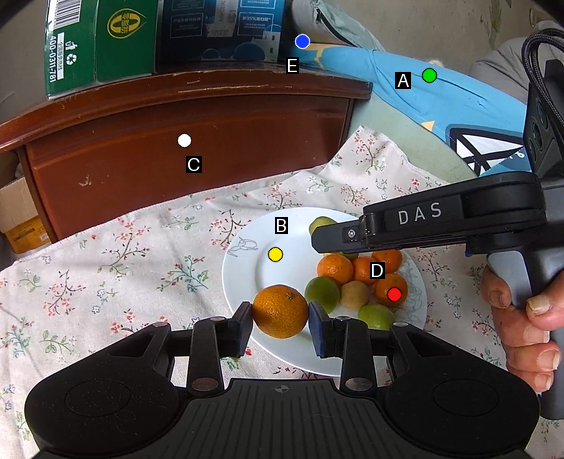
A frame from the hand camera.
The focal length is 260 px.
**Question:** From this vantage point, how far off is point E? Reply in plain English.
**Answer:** Relative to the camera, point E sits at a depth of 45.1 centimeters.

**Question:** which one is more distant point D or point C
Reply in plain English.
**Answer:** Of point D and point C, the more distant from the viewpoint is point C.

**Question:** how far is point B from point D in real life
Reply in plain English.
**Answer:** The actual distance between point D and point B is close to 12.4 centimeters.

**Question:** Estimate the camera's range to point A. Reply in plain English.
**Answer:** Point A has a depth from the camera of 25.3 centimeters.

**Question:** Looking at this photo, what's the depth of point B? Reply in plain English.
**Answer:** The z-distance from the camera to point B is 26.8 centimeters.

